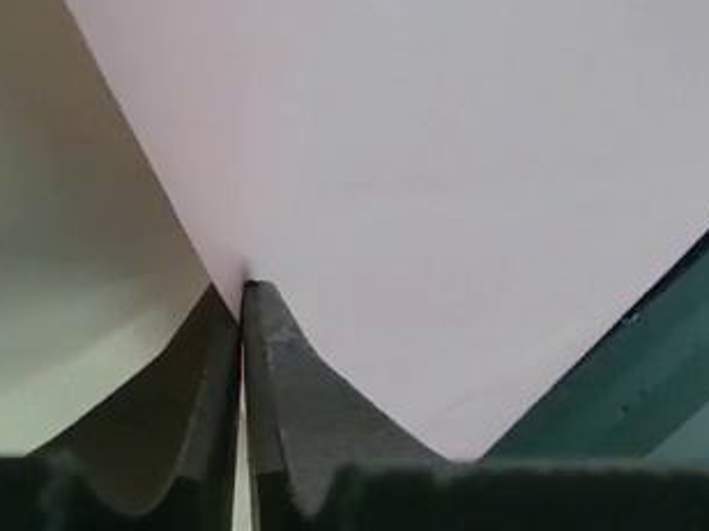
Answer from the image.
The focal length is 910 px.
From where the picture was taken, the surface at (130, 10) is about 14 cm away.
Taking the surface at (484, 143) as the reference, the surface at (694, 171) is farther away by 6 cm.
The surface at (369, 373) has a depth from the camera of 24 cm.
Between the surface at (37, 286) and the surface at (380, 336), the object deeper in the scene is the surface at (380, 336).
The range from the camera to the surface at (323, 329) is 22 cm.
As the crow flies, the surface at (694, 171) to the surface at (369, 373) is 11 cm.
